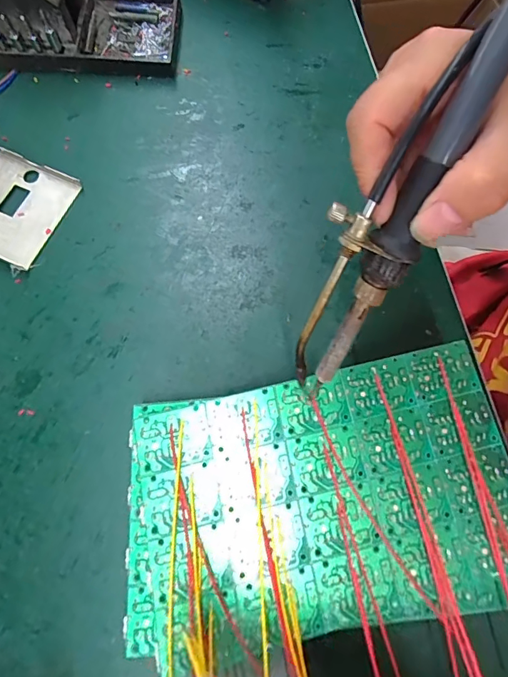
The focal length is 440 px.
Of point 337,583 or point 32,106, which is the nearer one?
point 337,583

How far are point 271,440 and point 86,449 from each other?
0.362 ft

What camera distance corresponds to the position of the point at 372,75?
318 mm

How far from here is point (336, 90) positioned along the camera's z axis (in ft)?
1.017

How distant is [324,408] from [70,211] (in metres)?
0.209

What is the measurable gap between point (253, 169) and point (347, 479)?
202mm

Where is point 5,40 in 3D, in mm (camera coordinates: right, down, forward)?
(-184, -218, 289)

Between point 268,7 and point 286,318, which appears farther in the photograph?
point 268,7

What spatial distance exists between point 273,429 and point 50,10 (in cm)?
30.7

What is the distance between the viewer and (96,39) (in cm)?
31.0

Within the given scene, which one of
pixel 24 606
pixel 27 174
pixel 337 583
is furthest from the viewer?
pixel 27 174

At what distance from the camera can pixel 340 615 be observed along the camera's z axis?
0.229m

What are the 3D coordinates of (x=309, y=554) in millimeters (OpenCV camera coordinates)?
(26, 93, 233)

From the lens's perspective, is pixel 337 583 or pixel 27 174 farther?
pixel 27 174

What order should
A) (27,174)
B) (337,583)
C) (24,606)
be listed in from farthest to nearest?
(27,174) → (24,606) → (337,583)

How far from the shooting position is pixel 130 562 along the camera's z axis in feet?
0.797

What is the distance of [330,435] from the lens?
0.781 feet

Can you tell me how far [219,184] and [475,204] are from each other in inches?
7.72

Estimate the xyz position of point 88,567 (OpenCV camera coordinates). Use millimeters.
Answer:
(-85, 111, 271)

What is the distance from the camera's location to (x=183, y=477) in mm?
235

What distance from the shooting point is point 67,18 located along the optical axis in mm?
278

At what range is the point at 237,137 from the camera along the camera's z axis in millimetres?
304

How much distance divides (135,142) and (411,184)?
224 millimetres
